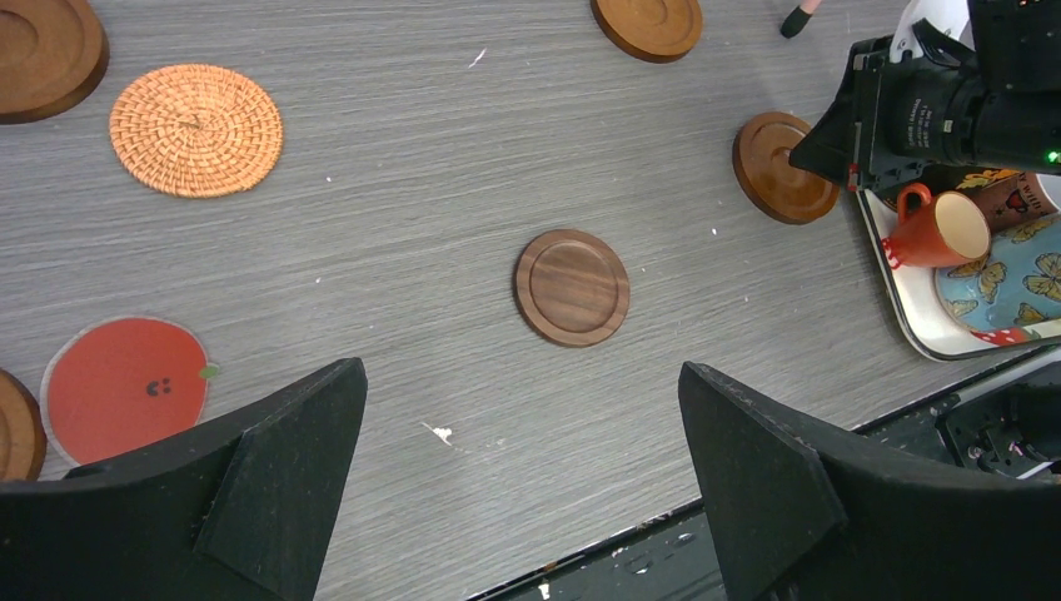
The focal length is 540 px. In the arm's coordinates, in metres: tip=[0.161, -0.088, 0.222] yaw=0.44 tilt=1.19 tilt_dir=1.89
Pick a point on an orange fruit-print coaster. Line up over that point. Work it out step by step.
Orange fruit-print coaster: at (123, 387)
Going straight down, the gripper lands at: (428, 426)
Gap right in the image: about -0.173 m
Gap up in the image: about 0.017 m
Image right, in the arm's axes = (cos(yaw), sin(yaw)) = (cos(0.44), sin(0.44)) = (0.905, 0.426)
Image up, in the arm's axes = (-sin(yaw), cos(yaw)) = (-0.426, 0.905)
Move = gap right * image right + gap up * image up = -0.173 * (0.905, 0.426) + 0.017 * (-0.426, 0.905) = (-0.164, -0.058) m
New position = tip + move = (0.161, -0.088) + (-0.164, -0.058) = (-0.003, -0.146) m
Length of the move = sqrt((-0.164)^2 + (-0.058)^2) = 0.174 m
Already lined up (within 0.02 m)? 0.174 >= 0.02, so no
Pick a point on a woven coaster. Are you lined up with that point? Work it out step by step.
Woven coaster: at (197, 128)
Going straight down, the gripper lands at: (428, 426)
Gap right in the image: about -0.160 m
Gap up in the image: about 0.184 m
Image right, in the arm's axes = (cos(yaw), sin(yaw)) = (cos(0.44), sin(0.44)) = (0.905, 0.426)
Image up, in the arm's axes = (-sin(yaw), cos(yaw)) = (-0.426, 0.905)
Move = gap right * image right + gap up * image up = -0.160 * (0.905, 0.426) + 0.184 * (-0.426, 0.905) = (-0.223, 0.098) m
New position = tip + move = (0.161, -0.088) + (-0.223, 0.098) = (-0.062, 0.010) m
Length of the move = sqrt((-0.223)^2 + 0.098^2) = 0.244 m
Lined up (within 0.02 m)? 0.244 >= 0.02, so no
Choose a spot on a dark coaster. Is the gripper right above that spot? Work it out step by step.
Dark coaster: at (572, 282)
Going straight down, the gripper lands at: (428, 426)
Gap right in the image: about 0.099 m
Gap up in the image: about 0.104 m
Image right, in the arm's axes = (cos(yaw), sin(yaw)) = (cos(0.44), sin(0.44)) = (0.905, 0.426)
Image up, in the arm's axes = (-sin(yaw), cos(yaw)) = (-0.426, 0.905)
Move = gap right * image right + gap up * image up = 0.099 * (0.905, 0.426) + 0.104 * (-0.426, 0.905) = (0.045, 0.136) m
New position = tip + move = (0.161, -0.088) + (0.045, 0.136) = (0.206, 0.048) m
Length of the move = sqrt(0.045^2 + 0.136^2) = 0.143 m
Lined up (within 0.02 m)? 0.143 >= 0.02, so no
